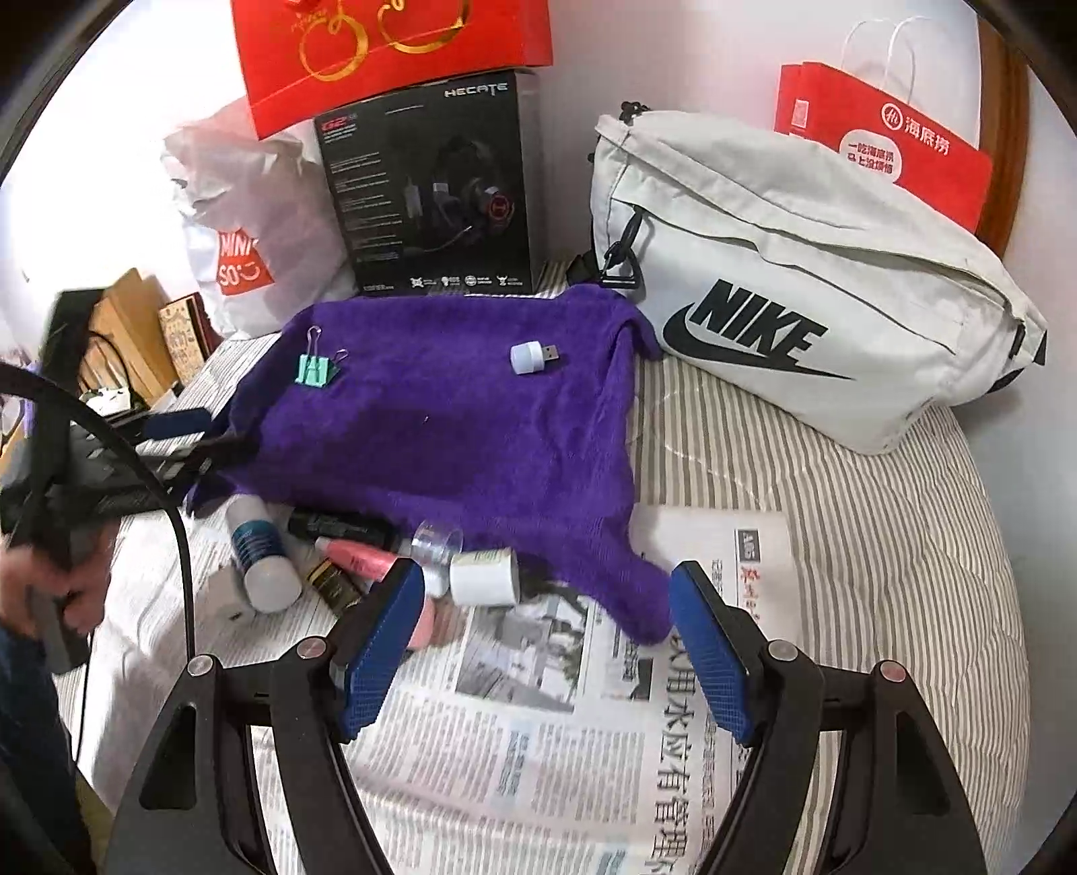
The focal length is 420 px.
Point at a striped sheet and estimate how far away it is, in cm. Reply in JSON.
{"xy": [841, 538], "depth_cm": 21.7}
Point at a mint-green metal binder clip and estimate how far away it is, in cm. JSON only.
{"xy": [316, 369], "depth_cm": 32.6}
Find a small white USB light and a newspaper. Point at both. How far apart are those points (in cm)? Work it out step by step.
Small white USB light: at (531, 354), depth ≈ 30.6 cm
Newspaper: at (538, 726), depth ≈ 16.9 cm
Gap in the image plane ≈ 20.7 cm
Depth gap = 30.6 - 16.9 = 13.7 cm
Distance = √(gap in the image plane² + depth gap²) = √(20.7² + 13.7²) = 24.8 cm
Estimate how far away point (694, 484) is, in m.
0.252
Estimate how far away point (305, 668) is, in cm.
6.4
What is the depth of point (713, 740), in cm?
15.4
